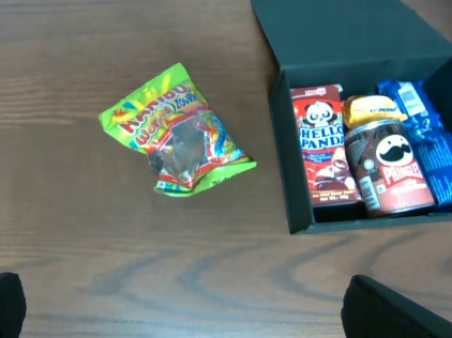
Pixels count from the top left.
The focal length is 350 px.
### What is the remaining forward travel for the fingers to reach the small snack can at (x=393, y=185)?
To be level with the small snack can at (x=393, y=185), the gripper must still advance 9.7 inches.

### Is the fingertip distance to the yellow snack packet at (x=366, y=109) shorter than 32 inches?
Yep.

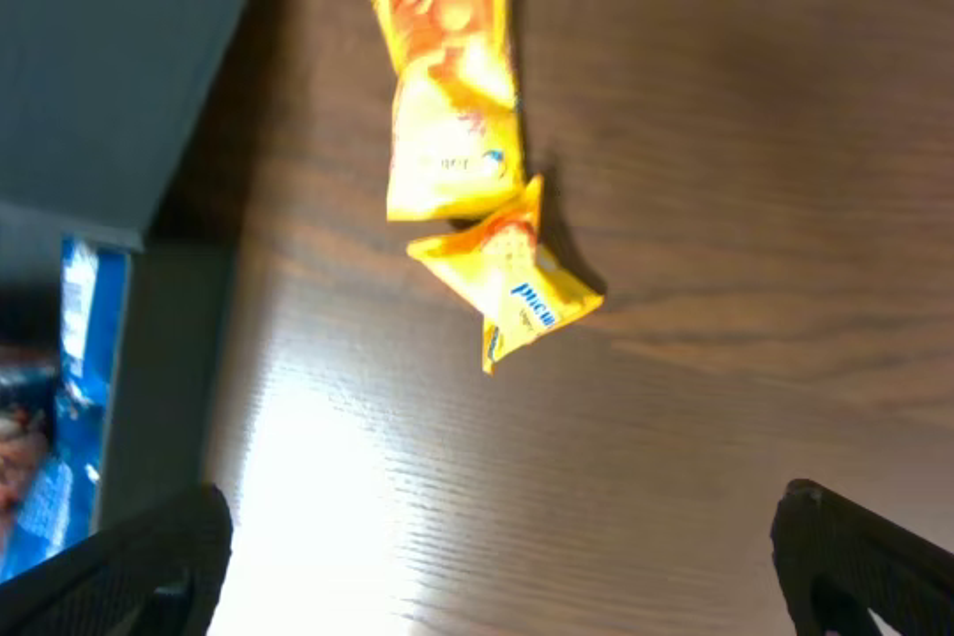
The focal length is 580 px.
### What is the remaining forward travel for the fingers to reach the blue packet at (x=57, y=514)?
To be level with the blue packet at (x=57, y=514), the gripper must still advance 4.0 inches.

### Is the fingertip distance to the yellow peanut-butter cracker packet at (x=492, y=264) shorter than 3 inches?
Nope.

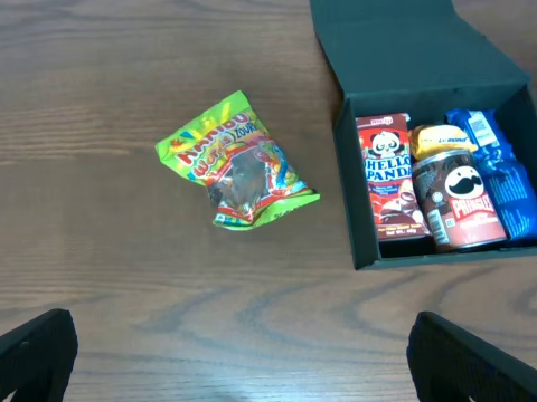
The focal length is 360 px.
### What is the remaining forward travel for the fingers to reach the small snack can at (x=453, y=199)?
To be level with the small snack can at (x=453, y=199), the gripper must still advance 10.3 inches.

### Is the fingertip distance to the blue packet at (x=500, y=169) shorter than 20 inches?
Yep.

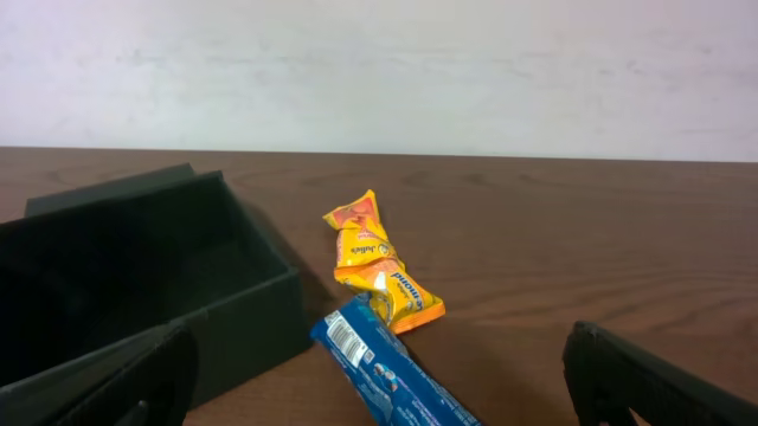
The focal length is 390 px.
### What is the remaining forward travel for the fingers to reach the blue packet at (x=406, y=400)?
To be level with the blue packet at (x=406, y=400), the gripper must still advance 3.2 inches.

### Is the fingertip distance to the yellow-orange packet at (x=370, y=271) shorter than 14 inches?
Yep.

